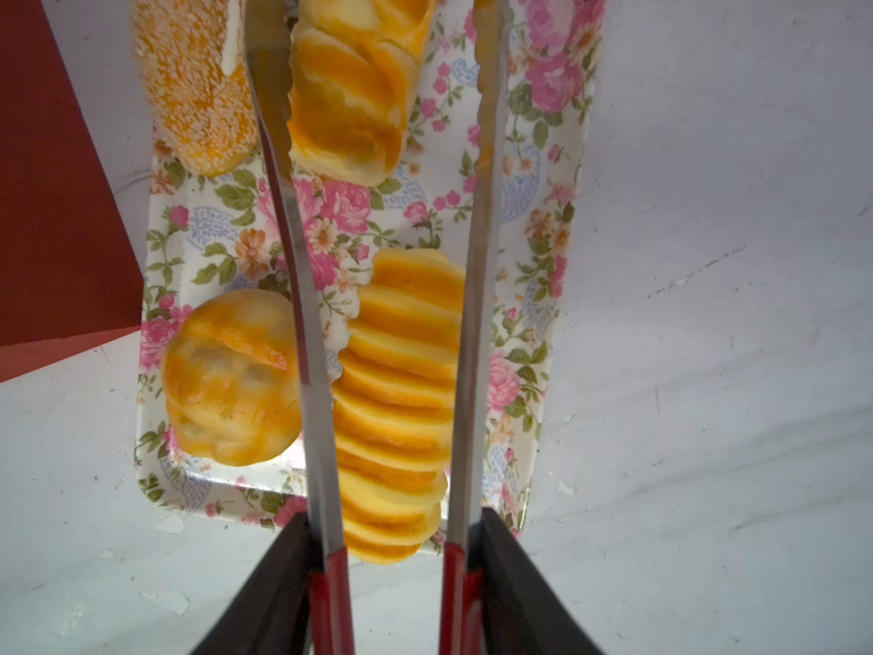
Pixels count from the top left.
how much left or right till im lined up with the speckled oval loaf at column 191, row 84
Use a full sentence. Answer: Taken left-right from the claw, the speckled oval loaf at column 191, row 84 is located 8.5 cm to the left.
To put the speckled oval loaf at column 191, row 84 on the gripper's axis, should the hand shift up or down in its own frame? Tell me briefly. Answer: It's up in the gripper's frame.
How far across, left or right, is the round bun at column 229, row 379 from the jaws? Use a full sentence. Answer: Lining my fingers up with the round bun at column 229, row 379 takes a sideways move of 7.2 cm to the left.
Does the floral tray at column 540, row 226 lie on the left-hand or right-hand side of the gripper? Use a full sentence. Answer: Measured against the claw, the floral tray at column 540, row 226 lies right.
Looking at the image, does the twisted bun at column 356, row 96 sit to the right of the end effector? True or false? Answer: false
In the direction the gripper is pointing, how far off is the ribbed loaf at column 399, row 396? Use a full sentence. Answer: In the gripper's forward direction, the gap from the tips to the ribbed loaf at column 399, row 396 measures 7.1 cm.
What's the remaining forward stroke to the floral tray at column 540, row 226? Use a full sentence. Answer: The forward distance from the fingertips along the gripper's axis to the floral tray at column 540, row 226 is 13.4 cm.
